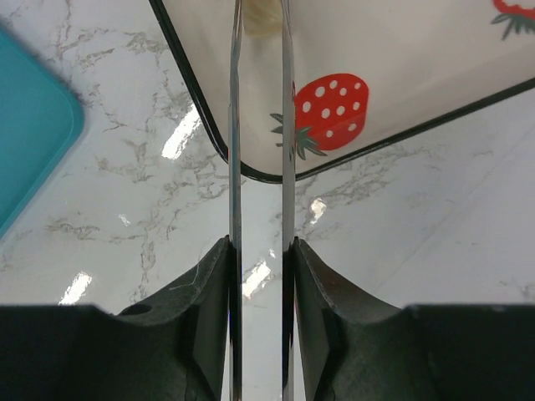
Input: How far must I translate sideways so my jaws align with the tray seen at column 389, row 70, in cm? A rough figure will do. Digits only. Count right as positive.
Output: 8
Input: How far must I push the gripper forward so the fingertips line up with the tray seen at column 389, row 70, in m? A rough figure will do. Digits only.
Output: 0.11
